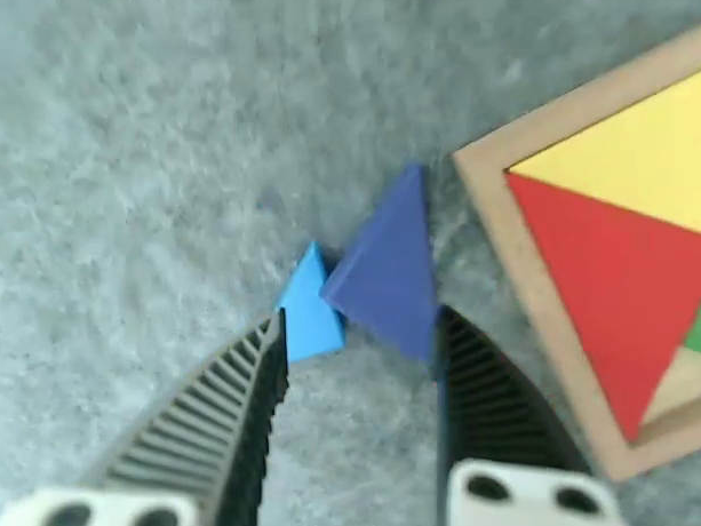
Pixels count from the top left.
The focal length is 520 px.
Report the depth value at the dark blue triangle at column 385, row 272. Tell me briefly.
I'd say 5.8 in.
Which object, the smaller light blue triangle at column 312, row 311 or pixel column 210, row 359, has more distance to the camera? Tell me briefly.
The smaller light blue triangle at column 312, row 311 is more distant.
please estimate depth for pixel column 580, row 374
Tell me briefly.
Estimated at 6.6 in.
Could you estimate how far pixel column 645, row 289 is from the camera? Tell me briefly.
Looks like 6.2 in.
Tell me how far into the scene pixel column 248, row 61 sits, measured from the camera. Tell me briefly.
Estimated at 5.8 in.
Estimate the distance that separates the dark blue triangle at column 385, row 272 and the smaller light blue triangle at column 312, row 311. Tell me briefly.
1.0 in
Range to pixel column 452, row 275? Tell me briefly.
Maybe 6.4 in.
